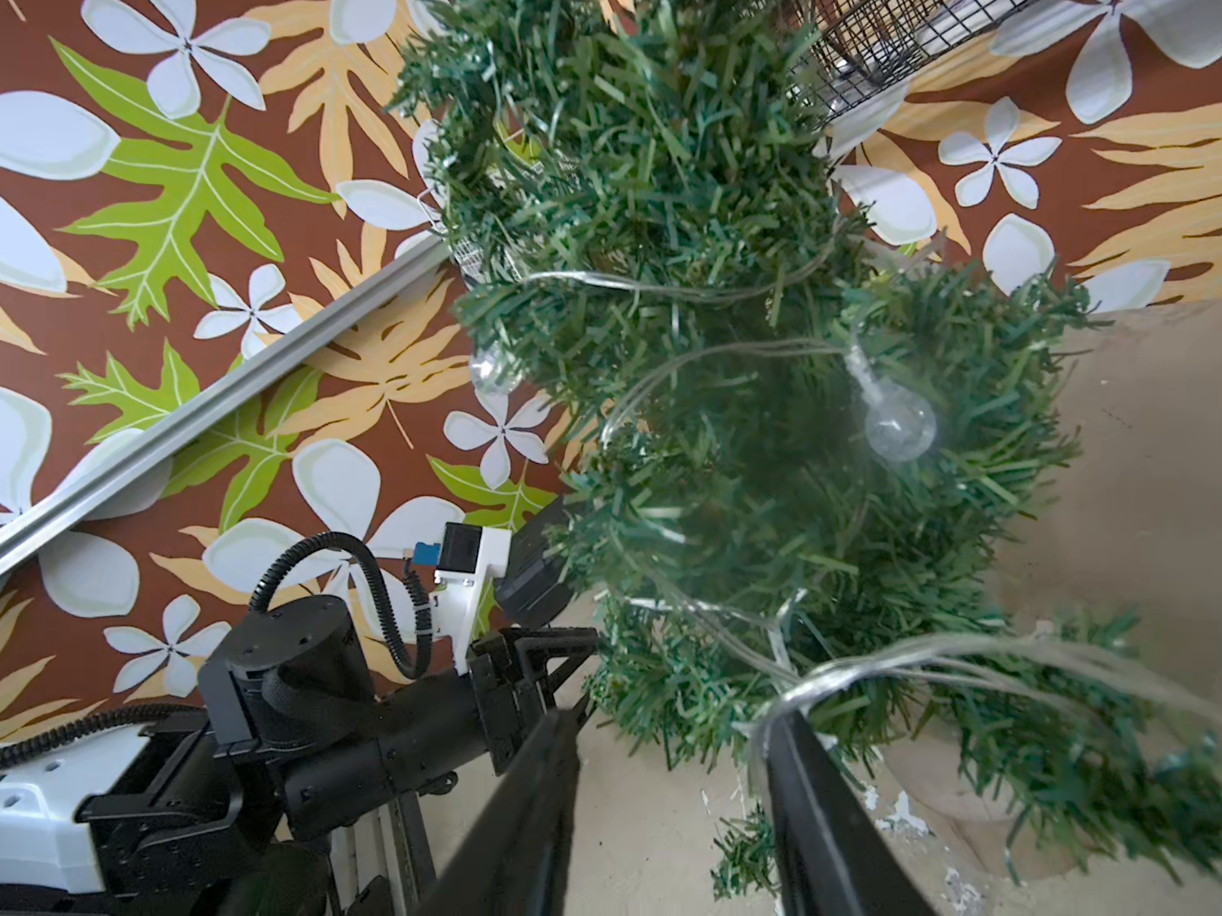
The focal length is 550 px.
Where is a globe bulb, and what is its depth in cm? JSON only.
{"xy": [901, 422], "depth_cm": 13.8}
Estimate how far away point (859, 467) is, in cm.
16.0
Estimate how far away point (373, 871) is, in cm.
51.6
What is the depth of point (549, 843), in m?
0.08
